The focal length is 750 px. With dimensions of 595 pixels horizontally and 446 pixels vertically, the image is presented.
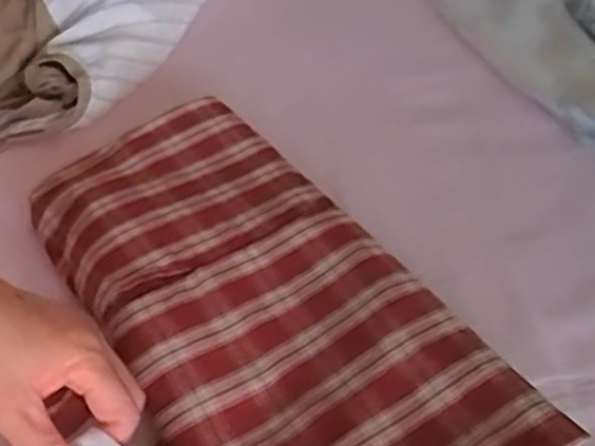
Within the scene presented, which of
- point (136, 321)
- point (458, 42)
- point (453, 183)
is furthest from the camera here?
point (458, 42)

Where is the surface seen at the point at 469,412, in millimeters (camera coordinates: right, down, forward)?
(87, 98, 398)

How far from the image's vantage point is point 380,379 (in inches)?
16.15

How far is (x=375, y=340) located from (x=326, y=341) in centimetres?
2.8

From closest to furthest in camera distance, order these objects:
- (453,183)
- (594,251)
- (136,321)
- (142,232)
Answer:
(136,321) → (142,232) → (594,251) → (453,183)

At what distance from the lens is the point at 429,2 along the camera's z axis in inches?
29.88

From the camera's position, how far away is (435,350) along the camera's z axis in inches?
16.49

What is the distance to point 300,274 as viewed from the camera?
0.46 m

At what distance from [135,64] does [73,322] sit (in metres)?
0.34

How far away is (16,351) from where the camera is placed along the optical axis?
329 millimetres

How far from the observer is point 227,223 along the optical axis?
480 mm

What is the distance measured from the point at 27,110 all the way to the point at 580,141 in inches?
17.09

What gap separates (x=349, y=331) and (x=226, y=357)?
0.07 metres

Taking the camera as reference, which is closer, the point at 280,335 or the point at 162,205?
the point at 280,335

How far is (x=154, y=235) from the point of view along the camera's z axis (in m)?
0.47

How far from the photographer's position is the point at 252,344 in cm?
43.1

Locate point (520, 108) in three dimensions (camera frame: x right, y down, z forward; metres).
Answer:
(0.179, -0.093, 0.635)

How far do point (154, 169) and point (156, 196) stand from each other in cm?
3.3

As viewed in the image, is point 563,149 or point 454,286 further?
point 563,149

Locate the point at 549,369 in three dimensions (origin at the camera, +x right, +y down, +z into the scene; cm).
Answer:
(14.6, 8.7, 45.9)

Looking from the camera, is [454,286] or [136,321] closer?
[136,321]

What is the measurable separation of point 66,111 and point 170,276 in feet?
0.77

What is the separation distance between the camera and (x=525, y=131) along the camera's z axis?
62.1 cm
